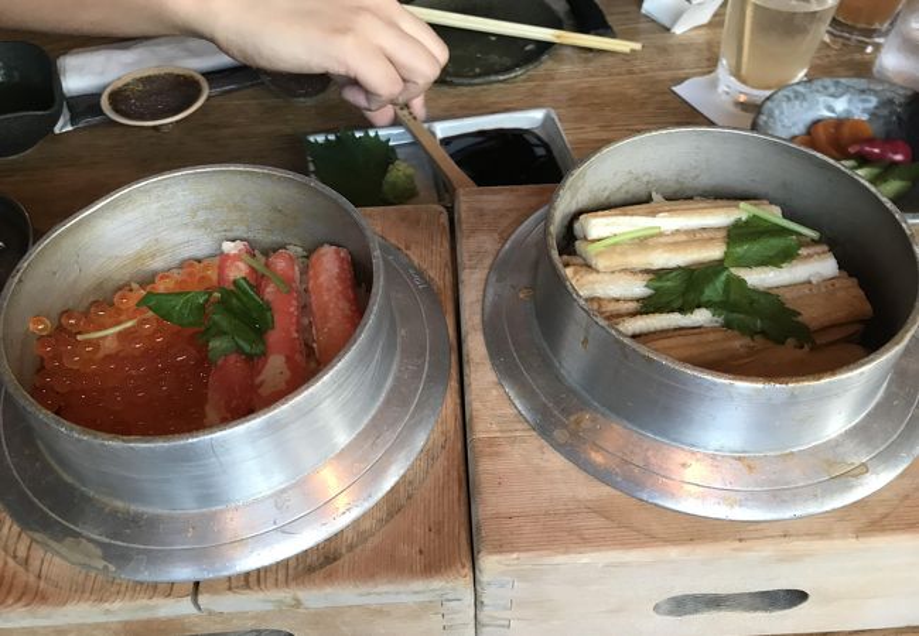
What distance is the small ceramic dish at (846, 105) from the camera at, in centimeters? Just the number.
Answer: 69.9
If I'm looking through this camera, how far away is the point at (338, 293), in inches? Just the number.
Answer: 21.9
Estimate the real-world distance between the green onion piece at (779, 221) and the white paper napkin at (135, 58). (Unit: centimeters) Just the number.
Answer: 43.6
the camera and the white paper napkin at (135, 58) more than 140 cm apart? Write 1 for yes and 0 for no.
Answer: 0
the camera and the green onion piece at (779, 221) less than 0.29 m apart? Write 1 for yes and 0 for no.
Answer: 0
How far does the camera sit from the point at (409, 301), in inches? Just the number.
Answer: 23.0
